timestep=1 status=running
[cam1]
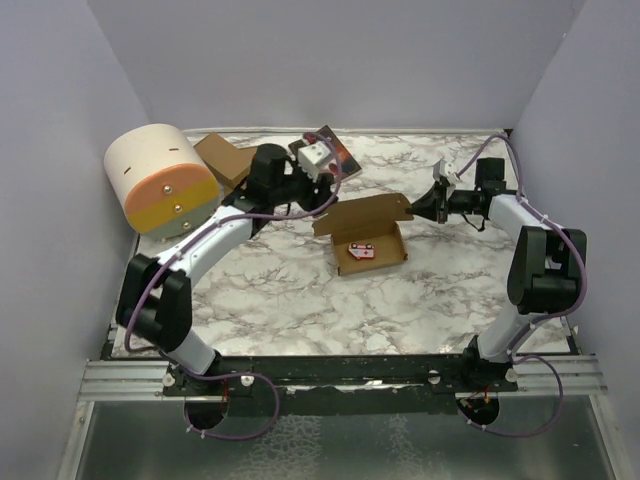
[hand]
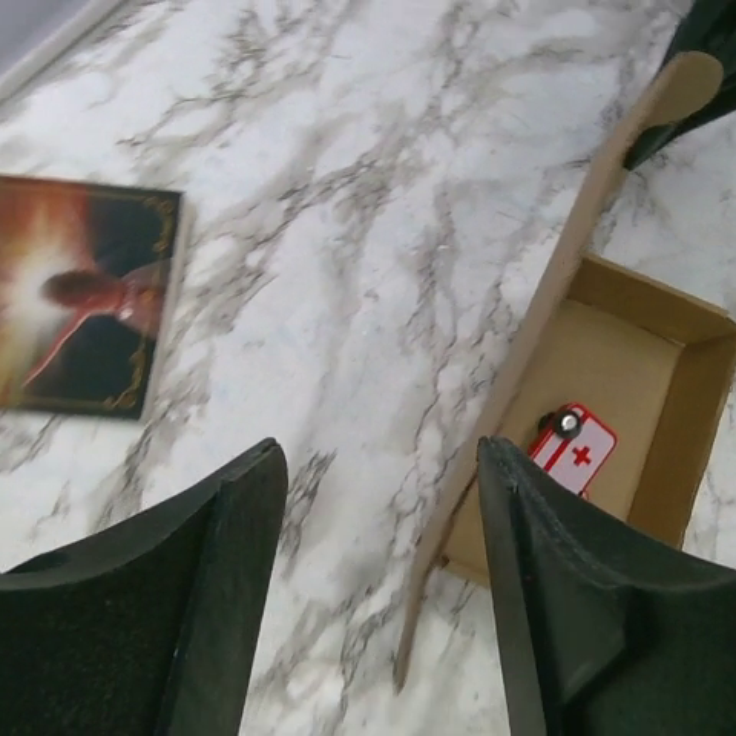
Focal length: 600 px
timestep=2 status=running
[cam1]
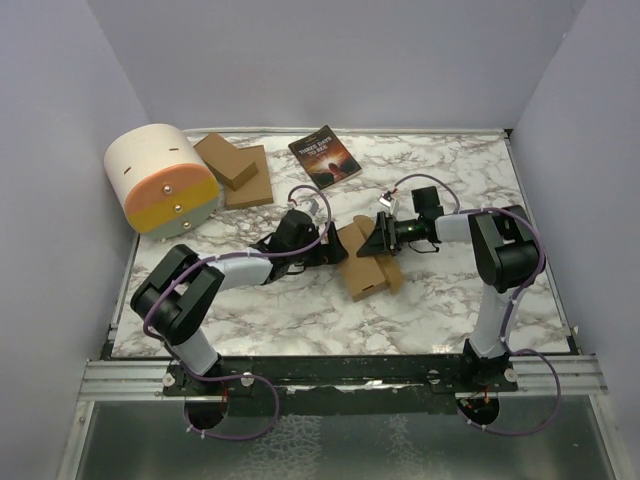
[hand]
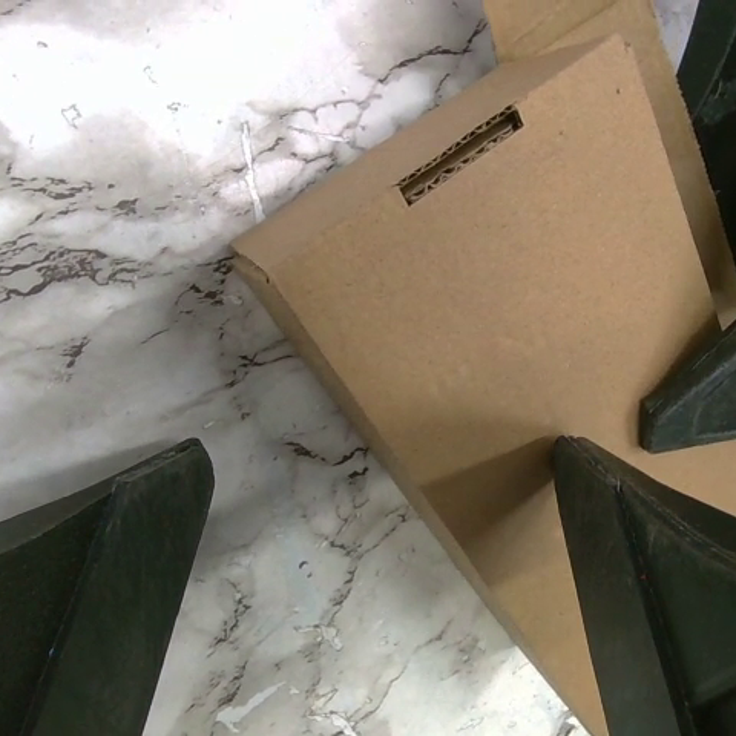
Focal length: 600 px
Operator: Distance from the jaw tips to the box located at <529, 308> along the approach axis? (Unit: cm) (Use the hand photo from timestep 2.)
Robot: 1.6 cm
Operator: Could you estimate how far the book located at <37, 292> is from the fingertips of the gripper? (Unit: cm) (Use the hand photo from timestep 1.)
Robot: 30.7 cm
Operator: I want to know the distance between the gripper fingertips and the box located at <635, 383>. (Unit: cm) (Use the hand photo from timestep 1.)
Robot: 25.2 cm
